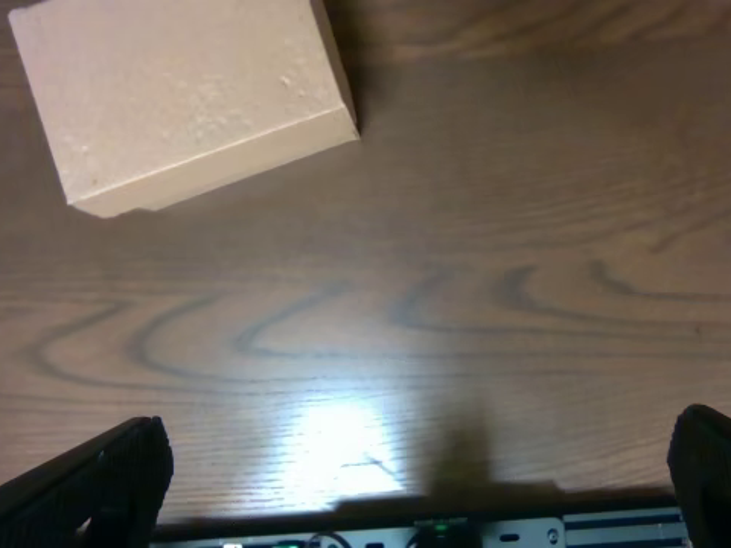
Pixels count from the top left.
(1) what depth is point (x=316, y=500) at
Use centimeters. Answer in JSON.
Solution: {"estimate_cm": 43.4}
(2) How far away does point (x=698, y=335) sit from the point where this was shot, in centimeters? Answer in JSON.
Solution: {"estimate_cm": 39.3}
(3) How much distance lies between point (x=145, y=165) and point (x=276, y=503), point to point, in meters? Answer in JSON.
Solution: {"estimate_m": 0.299}
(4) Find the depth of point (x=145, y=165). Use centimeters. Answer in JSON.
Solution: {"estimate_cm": 33.1}
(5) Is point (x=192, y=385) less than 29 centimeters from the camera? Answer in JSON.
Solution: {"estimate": false}
